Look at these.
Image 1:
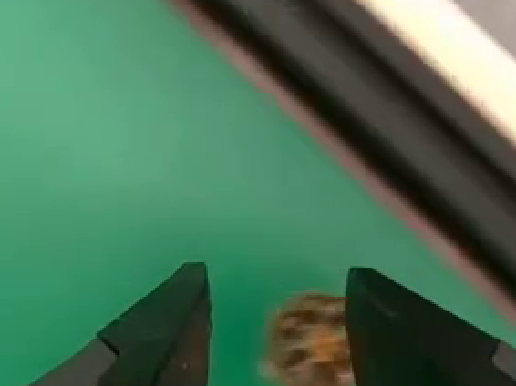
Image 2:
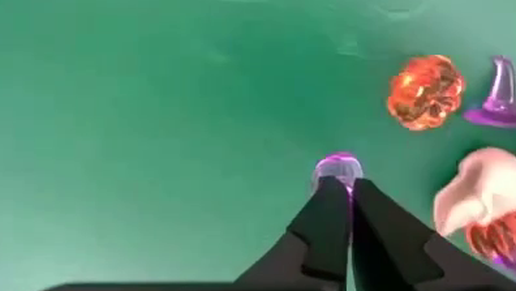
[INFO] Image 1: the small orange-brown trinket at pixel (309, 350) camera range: 12.2 cm
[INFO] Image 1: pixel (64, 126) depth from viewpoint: 12.5 cm
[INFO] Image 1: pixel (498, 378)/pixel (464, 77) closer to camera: pixel (498, 378)
